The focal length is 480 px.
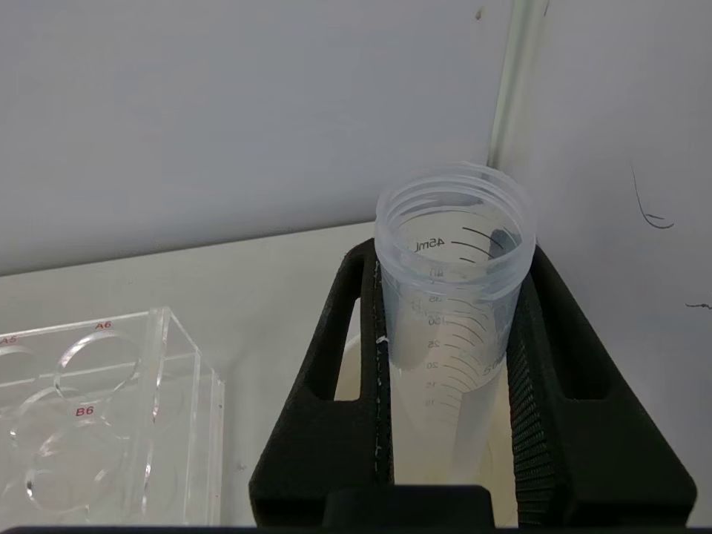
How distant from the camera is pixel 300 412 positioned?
0.080 metres

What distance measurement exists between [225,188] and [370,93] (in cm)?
10.8

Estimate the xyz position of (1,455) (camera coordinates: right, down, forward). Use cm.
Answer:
(-12.6, 6.8, 18.4)

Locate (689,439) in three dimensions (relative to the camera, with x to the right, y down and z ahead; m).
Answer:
(0.134, 0.069, 0.179)

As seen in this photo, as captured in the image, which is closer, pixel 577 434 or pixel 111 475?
pixel 577 434

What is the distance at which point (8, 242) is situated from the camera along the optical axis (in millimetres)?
319

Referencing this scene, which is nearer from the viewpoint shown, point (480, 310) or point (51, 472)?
point (480, 310)

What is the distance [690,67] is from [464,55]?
134mm

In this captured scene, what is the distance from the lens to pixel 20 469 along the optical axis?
18.2 cm

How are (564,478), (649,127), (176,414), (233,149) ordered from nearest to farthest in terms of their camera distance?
(564,478) → (649,127) → (176,414) → (233,149)

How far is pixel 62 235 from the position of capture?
1.052ft

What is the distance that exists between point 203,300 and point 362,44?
0.171 metres

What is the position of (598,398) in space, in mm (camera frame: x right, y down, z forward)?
(42, 23, 80)

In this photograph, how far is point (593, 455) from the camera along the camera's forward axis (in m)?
0.067

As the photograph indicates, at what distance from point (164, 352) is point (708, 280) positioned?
0.671 ft

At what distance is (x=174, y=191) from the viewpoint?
1.006 feet

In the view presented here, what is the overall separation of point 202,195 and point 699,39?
26.6cm

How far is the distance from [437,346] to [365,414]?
0.031m

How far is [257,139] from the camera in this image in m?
0.285

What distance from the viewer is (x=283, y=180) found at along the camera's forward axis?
12.27 inches

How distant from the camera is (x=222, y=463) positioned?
0.778ft

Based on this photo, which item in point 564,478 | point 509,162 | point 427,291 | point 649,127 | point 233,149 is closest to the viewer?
point 564,478
